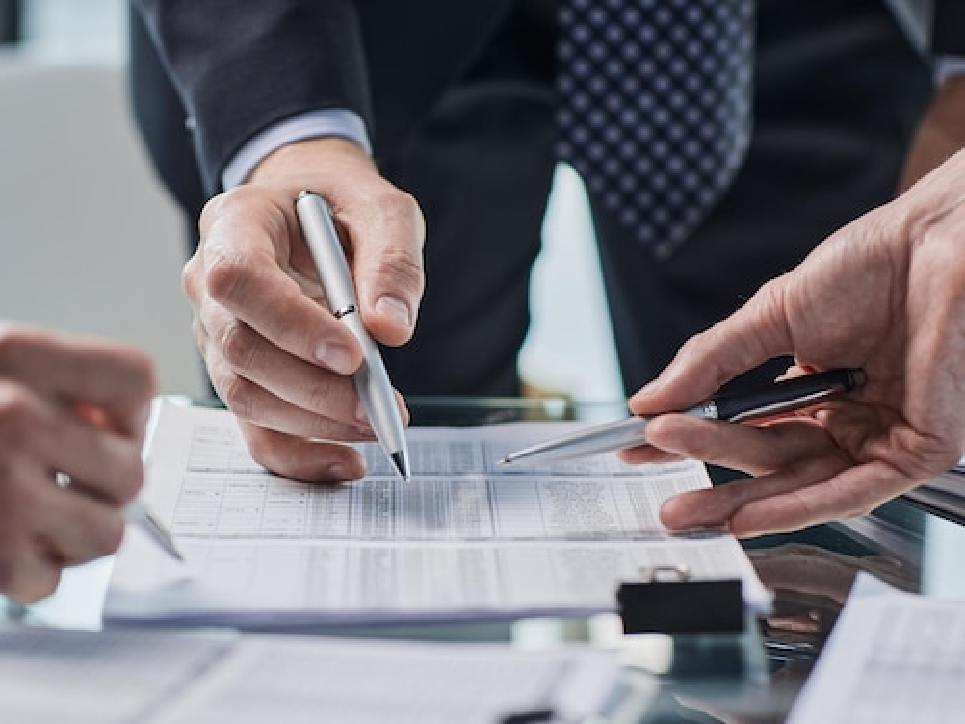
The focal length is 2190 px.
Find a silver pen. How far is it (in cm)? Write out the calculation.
Pixel: (709, 407)
Opposite edges: (501, 461), (863, 376)
Apparent size = sqrt((863 - 501)**2 + (461 - 376)**2) = 372 px
Physical size ~ 13.9 cm
Distance from the camera = focal length * physical size / apparent size = 2190 * 13.9 / 372 = 81.8 cm
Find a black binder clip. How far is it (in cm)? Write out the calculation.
Pixel: (680, 603)
Opposite edges: (619, 601), (742, 605)
Apparent size = sqrt((742 - 619)**2 + (605 - 601)**2) = 123 px
Physical size ~ 3.9 cm
Distance from the camera = focal length * physical size / apparent size = 2190 * 3.9 / 123 = 69.4 cm
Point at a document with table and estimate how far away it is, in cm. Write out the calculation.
Pixel: (405, 536)
Opposite edges: (122, 547), (729, 536)
Apparent size = sqrt((729 - 122)**2 + (547 - 536)**2) = 607 px
Physical size ~ 21.2 cm
Distance from the camera = focal length * physical size / apparent size = 2190 * 21.2 / 607 = 76.5 cm
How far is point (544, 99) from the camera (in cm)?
112.4
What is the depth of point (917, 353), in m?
0.818
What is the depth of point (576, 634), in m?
0.688
